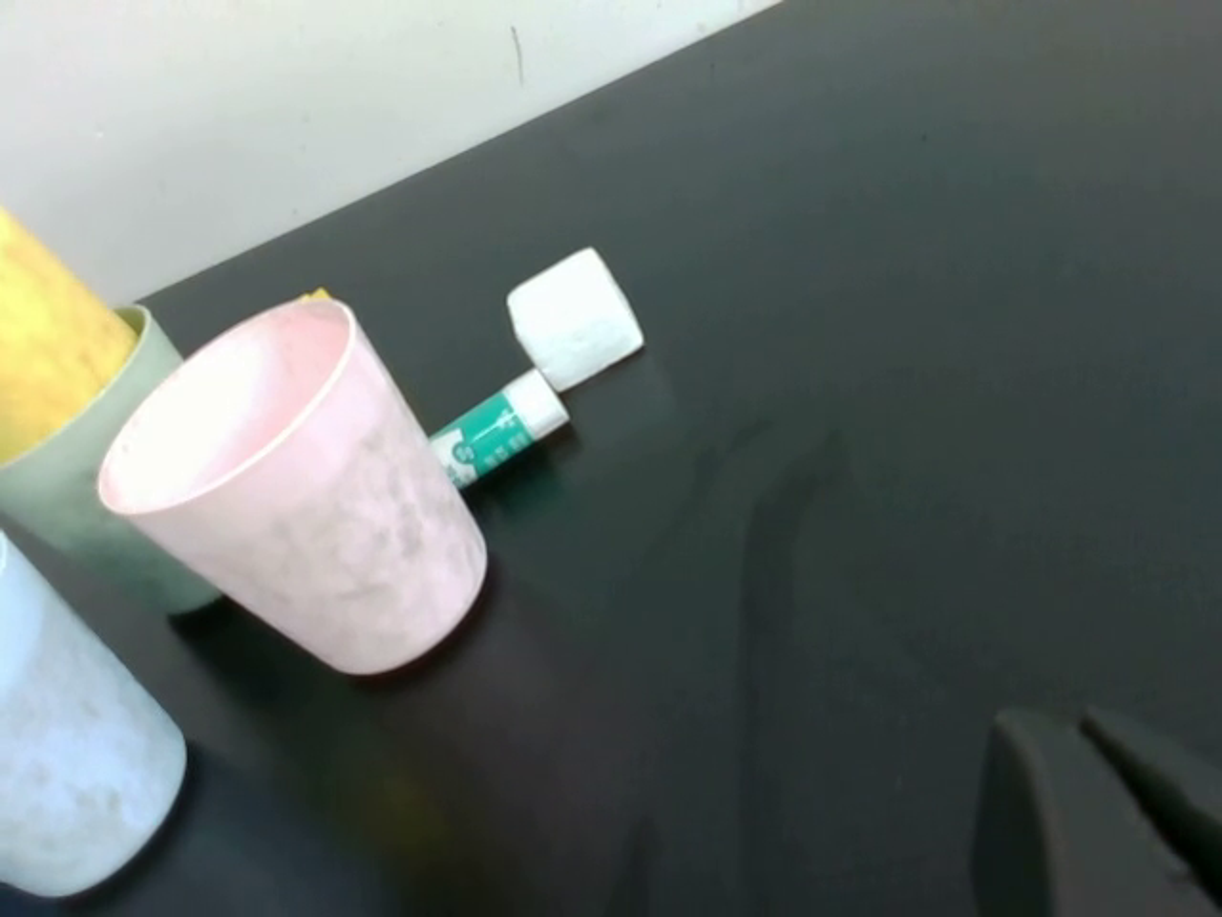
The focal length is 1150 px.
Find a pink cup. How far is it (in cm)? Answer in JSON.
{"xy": [306, 499], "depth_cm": 24.7}
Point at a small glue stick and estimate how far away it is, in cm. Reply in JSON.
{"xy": [491, 428], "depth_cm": 32.5}
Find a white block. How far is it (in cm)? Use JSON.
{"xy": [573, 316], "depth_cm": 33.8}
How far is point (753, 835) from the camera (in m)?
0.21
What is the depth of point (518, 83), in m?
0.55
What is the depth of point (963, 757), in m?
0.20
